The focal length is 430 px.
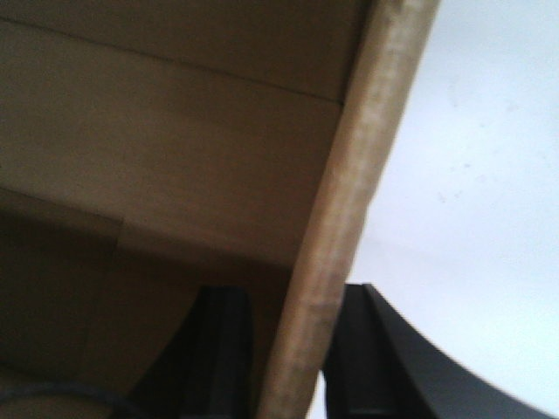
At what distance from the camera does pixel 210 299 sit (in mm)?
104

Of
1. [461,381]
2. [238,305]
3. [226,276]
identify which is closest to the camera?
[461,381]

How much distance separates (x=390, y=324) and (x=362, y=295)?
0.014 meters

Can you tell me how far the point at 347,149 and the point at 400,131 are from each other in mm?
269

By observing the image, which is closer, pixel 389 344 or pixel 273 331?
pixel 389 344

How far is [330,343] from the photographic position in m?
0.089

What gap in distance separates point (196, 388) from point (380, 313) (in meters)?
0.040

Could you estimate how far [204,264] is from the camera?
32.5 cm

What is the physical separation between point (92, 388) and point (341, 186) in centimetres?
27.6

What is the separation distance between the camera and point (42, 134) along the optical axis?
0.346 meters

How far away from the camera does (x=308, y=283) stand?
0.253ft

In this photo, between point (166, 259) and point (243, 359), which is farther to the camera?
point (166, 259)

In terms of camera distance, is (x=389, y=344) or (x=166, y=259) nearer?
(x=389, y=344)

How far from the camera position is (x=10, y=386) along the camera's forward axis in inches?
10.95

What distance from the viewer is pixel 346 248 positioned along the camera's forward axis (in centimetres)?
7.4

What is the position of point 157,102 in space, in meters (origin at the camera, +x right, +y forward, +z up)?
(-0.095, 0.338, 0.072)

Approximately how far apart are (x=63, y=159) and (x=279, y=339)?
31.3cm

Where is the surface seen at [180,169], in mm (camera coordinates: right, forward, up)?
(-77, 335, 20)

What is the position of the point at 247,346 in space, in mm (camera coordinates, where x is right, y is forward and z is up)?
(-7, 95, -33)

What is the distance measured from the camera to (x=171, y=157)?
1.104 feet

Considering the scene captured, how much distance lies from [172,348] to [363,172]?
53 millimetres

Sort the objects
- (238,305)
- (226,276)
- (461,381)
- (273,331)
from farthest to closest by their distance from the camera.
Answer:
1. (226,276)
2. (273,331)
3. (238,305)
4. (461,381)

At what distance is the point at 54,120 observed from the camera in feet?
1.133
